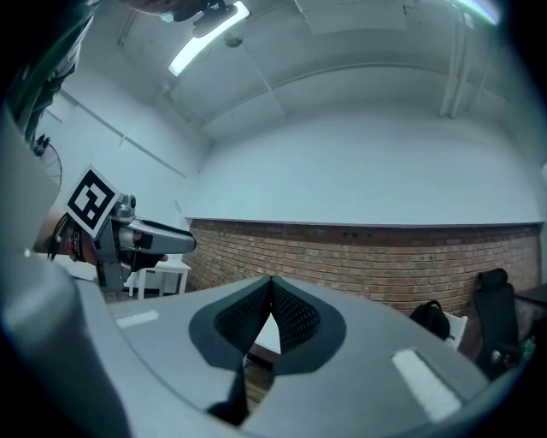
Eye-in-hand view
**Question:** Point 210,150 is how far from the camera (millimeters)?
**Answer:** 2438 millimeters

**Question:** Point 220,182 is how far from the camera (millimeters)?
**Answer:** 1770 millimeters

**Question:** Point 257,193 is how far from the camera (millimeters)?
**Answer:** 1358 millimeters

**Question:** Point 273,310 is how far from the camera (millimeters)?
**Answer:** 99 millimeters

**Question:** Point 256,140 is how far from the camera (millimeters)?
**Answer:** 1741 millimeters

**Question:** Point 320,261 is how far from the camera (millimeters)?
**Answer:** 988 millimeters

